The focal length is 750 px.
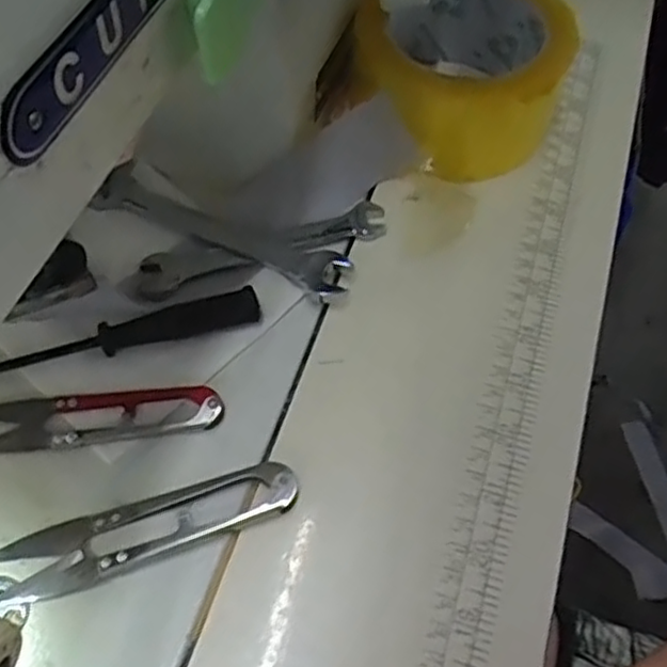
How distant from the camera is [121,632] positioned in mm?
276

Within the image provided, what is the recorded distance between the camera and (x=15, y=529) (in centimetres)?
29.0

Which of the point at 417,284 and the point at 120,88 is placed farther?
the point at 417,284

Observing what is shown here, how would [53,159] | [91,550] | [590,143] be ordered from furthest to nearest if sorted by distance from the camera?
[590,143] → [91,550] → [53,159]

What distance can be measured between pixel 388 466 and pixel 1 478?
155 mm

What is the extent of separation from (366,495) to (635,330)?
1.03 m

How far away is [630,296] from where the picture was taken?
1141mm

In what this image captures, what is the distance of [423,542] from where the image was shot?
296mm

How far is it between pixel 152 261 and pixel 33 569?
0.459 feet

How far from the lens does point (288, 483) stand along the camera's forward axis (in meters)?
0.29

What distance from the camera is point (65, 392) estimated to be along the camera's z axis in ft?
1.04

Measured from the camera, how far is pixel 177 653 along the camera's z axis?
0.894 ft

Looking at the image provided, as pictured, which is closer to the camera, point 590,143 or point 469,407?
point 469,407

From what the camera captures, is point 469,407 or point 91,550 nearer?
point 91,550

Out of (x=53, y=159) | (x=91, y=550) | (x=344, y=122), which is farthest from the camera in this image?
(x=344, y=122)

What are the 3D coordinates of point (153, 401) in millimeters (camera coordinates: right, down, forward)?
(-75, 29, 315)

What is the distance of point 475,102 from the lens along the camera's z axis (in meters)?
0.36

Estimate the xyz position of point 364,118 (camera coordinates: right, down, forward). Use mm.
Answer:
(15, -103, 360)

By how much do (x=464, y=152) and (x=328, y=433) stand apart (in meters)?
0.16

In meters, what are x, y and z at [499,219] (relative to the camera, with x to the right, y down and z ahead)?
(0.083, -0.057, 0.372)

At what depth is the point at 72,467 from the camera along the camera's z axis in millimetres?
305

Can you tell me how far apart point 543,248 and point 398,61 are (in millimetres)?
113

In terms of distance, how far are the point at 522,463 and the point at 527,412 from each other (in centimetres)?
2.3
